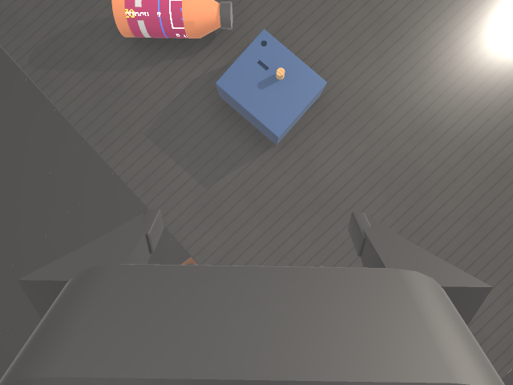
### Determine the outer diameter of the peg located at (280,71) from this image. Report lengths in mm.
10 millimetres.

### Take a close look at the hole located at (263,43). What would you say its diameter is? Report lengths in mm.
8 millimetres.

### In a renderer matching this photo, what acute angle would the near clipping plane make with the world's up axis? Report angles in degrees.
87°.

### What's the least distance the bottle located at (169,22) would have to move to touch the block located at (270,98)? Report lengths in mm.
40 millimetres.

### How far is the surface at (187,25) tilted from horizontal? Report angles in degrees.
58°.

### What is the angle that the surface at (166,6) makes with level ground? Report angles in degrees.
14°.

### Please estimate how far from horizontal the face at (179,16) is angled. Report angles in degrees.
37°.

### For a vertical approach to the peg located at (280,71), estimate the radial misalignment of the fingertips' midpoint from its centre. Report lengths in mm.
163 millimetres.

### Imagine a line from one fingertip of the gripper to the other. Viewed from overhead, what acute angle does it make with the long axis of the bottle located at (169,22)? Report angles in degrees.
1°.

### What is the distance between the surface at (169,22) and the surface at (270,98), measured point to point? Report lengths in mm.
154 millimetres.

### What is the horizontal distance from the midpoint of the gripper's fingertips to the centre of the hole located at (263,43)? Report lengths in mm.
200 millimetres.

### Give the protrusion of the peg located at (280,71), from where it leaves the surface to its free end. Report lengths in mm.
10 millimetres.

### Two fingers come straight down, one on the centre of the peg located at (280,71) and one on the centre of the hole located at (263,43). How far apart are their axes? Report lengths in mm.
44 millimetres.

